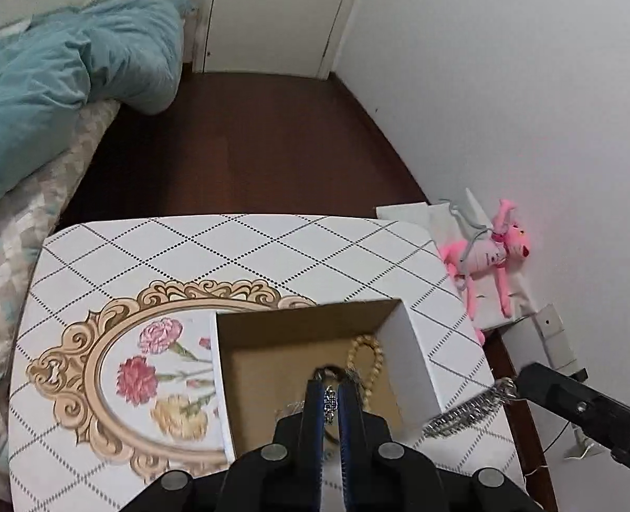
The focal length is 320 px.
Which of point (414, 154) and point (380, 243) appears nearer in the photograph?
point (380, 243)

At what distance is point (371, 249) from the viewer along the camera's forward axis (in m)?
0.434

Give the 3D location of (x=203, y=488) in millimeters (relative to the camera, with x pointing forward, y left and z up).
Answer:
(68, 32, -63)

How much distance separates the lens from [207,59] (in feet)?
5.790

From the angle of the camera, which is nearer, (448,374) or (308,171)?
(448,374)

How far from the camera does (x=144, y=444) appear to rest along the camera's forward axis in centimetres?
21.9

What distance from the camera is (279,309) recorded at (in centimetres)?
26.3

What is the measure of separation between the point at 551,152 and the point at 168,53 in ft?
4.113

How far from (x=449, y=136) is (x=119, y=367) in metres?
1.189

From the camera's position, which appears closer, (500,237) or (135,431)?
(135,431)

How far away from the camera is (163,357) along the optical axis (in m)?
0.276

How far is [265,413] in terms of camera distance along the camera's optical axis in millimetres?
264

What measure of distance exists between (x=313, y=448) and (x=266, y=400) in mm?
210

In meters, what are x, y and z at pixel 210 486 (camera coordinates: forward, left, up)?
(0.069, 0.030, -0.062)

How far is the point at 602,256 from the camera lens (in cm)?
53.8

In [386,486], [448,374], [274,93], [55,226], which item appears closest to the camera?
[386,486]

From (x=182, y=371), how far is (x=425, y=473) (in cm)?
26.5

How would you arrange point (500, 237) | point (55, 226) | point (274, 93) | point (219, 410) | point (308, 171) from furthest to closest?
1. point (274, 93)
2. point (308, 171)
3. point (500, 237)
4. point (55, 226)
5. point (219, 410)

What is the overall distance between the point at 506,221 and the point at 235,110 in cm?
134.5

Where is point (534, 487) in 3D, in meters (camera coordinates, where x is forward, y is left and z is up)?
(0.604, -0.662, -0.662)

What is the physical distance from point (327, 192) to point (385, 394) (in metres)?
0.999

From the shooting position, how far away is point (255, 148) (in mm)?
1307

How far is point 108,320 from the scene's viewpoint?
0.929ft
